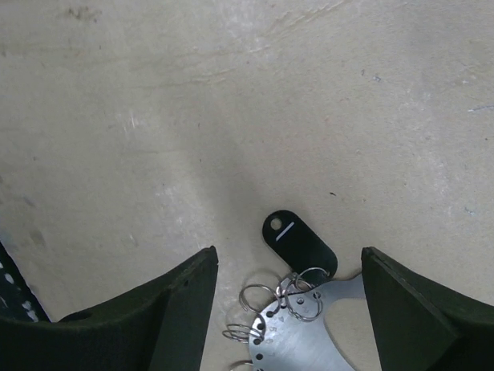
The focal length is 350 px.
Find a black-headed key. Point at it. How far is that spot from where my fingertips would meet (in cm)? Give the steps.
Where the fingertips would meet: pixel (289, 244), depth ≈ 14.8 cm
Black-headed key: pixel (299, 241), depth ≈ 19.0 cm
Ahead = object depth − fingertip depth = 19.0 − 14.8 = 4.2 cm
Right of the fingertips ≈ 0.5 cm
Down from the fingertips ≈ 0.6 cm
Total distance = √(ahead² + right² + down²) = √(4.2² + 0.5² + 0.6²) = 4.3 cm
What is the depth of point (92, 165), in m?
0.178
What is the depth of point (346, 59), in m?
0.176
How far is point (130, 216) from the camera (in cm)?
18.3
